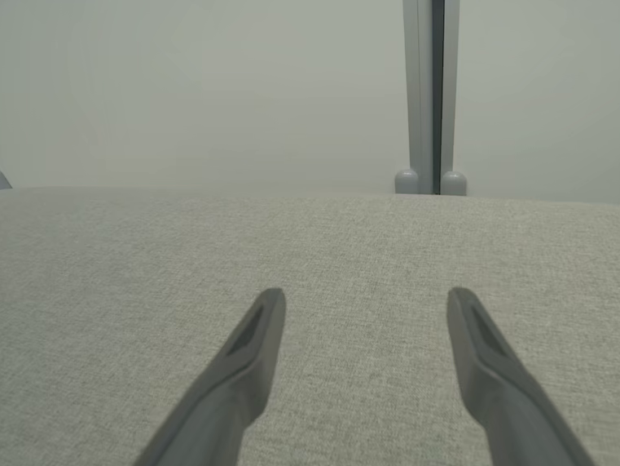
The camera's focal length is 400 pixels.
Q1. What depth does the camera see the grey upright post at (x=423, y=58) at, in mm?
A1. Somewhere near 548 mm.

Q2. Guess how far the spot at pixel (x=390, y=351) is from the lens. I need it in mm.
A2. About 174 mm from the camera.

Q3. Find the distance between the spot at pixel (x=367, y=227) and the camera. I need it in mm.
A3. Roughly 280 mm.

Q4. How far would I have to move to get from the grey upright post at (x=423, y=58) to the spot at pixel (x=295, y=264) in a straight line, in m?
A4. Close to 0.426 m.

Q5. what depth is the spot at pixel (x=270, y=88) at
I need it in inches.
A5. Roughly 25.7 in.

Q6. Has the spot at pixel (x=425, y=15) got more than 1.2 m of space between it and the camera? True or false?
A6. False

